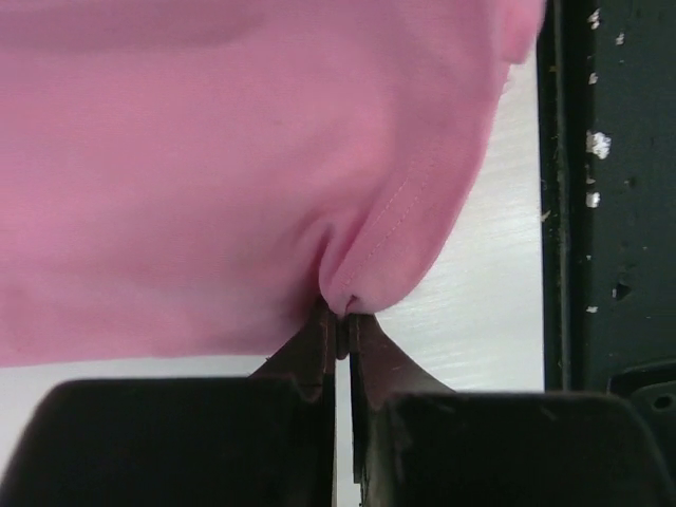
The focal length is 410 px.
The spot at x=324, y=297 appears at a camera distance of 13.9cm.
The spot at x=133, y=202 lies at roughly 13.0cm from the camera.
As the crow flies, the spot at x=139, y=446 to the spot at x=133, y=202 is 11.6cm.
Of the spot at x=592, y=251 and the spot at x=304, y=40, the one farther from the camera is the spot at x=592, y=251.
The spot at x=139, y=446 lies at roughly 3.1cm from the camera.
